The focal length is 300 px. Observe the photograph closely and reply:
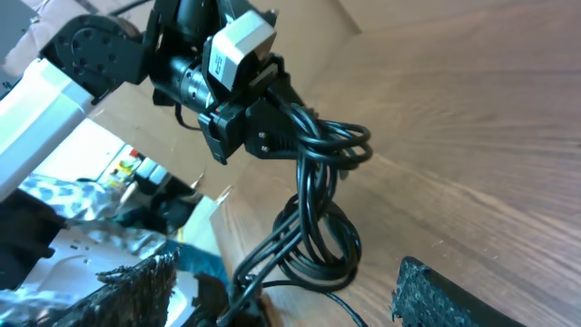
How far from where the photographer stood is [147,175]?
1360mm

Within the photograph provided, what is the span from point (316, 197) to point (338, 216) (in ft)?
0.154

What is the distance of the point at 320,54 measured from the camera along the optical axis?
3.366 feet

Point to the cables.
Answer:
(316, 185)

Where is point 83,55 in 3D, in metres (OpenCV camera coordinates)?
(-0.174, -0.090, 0.249)

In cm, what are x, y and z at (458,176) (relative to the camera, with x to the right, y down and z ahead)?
(24.8, 2.1, 42.5)

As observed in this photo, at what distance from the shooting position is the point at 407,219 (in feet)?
1.466

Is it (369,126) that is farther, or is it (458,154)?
(369,126)

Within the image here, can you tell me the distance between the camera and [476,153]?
0.429 meters

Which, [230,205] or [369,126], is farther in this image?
[230,205]

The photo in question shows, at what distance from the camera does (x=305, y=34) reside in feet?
3.234

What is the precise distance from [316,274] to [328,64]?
0.957m

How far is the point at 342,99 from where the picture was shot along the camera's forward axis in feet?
2.665

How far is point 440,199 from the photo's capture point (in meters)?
0.427

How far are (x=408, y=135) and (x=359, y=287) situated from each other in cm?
28.5

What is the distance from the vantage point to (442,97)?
0.543m

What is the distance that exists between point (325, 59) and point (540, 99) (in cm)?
72.0

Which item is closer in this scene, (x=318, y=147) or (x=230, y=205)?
(x=318, y=147)
